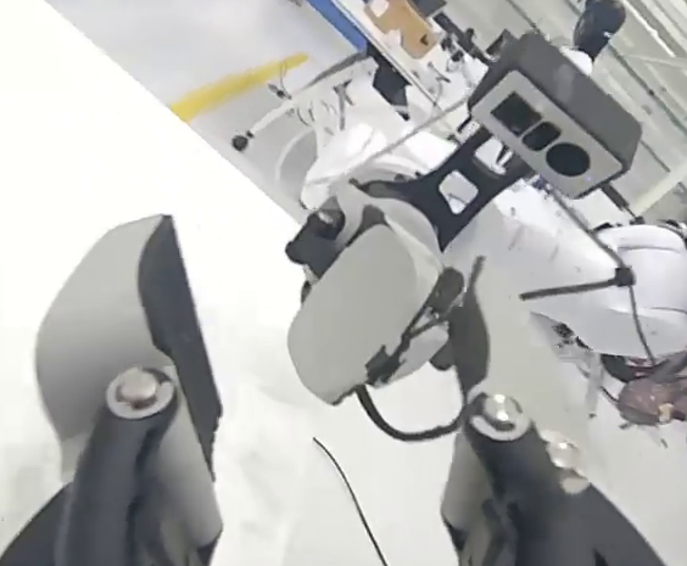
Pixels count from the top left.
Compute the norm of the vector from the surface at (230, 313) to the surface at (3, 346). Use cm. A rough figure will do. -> Looks like 22 cm.
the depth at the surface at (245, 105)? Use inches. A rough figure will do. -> Close to 123 in.
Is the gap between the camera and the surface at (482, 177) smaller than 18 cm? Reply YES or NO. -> NO
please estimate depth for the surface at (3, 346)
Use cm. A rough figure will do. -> It's roughly 34 cm from the lens.
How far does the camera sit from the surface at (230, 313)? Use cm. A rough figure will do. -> I'd estimate 53 cm.
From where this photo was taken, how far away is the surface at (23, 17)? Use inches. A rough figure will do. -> I'd say 25 in.
